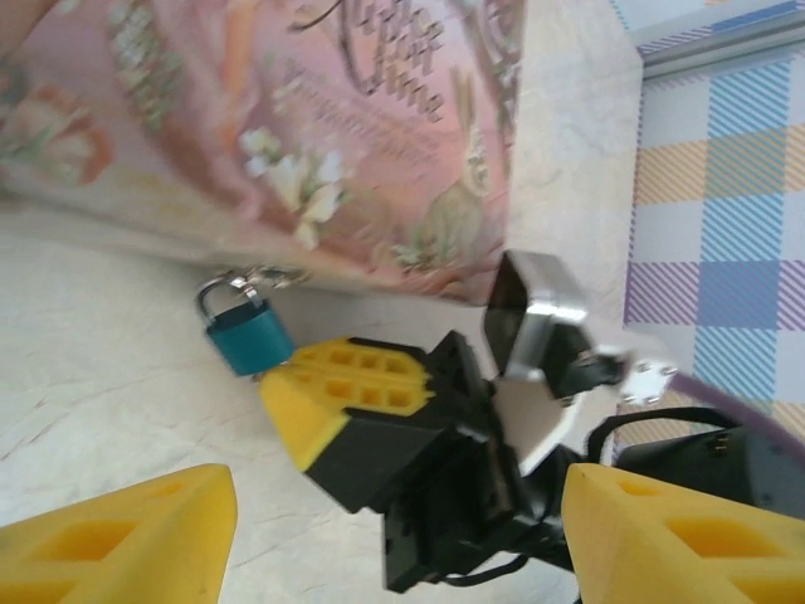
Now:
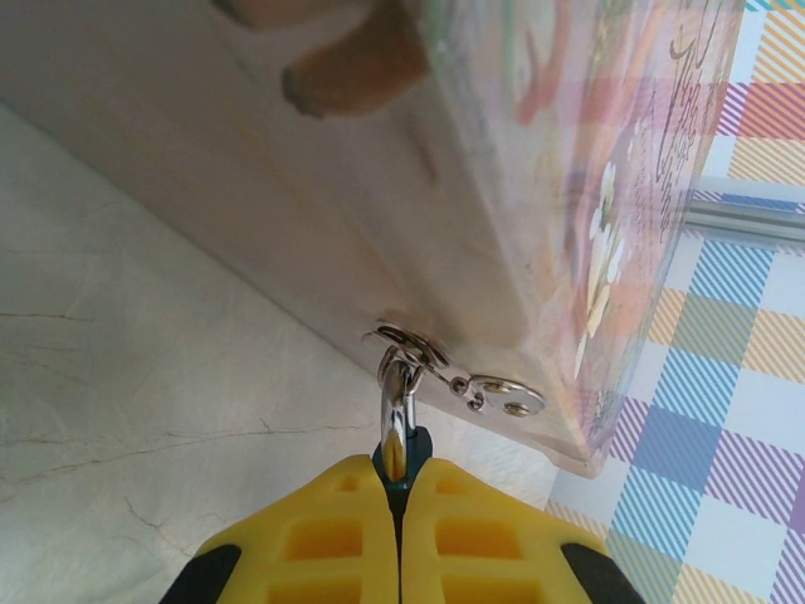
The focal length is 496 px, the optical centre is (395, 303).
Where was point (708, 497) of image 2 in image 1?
[783, 331]
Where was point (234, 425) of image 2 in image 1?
[204, 355]
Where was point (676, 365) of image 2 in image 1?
[715, 215]
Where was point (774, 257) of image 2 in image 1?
[791, 65]
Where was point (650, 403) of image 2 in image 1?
[699, 260]
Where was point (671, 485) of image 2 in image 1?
[742, 332]
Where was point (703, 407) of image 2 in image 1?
[754, 245]
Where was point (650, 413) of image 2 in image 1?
[702, 270]
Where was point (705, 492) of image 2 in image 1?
[778, 328]
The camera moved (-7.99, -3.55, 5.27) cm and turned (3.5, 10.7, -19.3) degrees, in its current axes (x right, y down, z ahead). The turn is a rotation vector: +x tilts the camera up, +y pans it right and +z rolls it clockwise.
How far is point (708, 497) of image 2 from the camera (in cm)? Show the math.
Same point in image 1: (783, 331)
Lens distortion: small
Without the rotation = (783, 331) rotated by (-3.5, -10.7, 19.3) degrees = (625, 456)
Shift in x = 625 - 708 = -83 px
Pixels from centre = 625 - 395 = 230 px
Depth = (focal length · move right - pixels from centre · move ahead) / shift = (496 · (-7.99) - 230 · 5.27) / (-83) = (-3963.04 - 1212.1) / (-83) = -5175.14 / (-83) = 62.4 cm
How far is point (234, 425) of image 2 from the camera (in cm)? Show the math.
Same point in image 1: (204, 355)
Lens distortion: small
Without the rotation = (204, 355) rotated by (-3.5, -10.7, 19.3) degrees = (76, 302)
Shift in x = 76 - 234 = -158 px
Pixels from centre = 76 - 395 = -319 px
Depth = (focal length · move right - pixels from centre · move ahead) / shift = (496 · (-7.99) - (-319) · 5.27) / (-158) = (-3963.04 - (-1681.13)) / (-158) = -2281.91 / (-158) = 14.4 cm
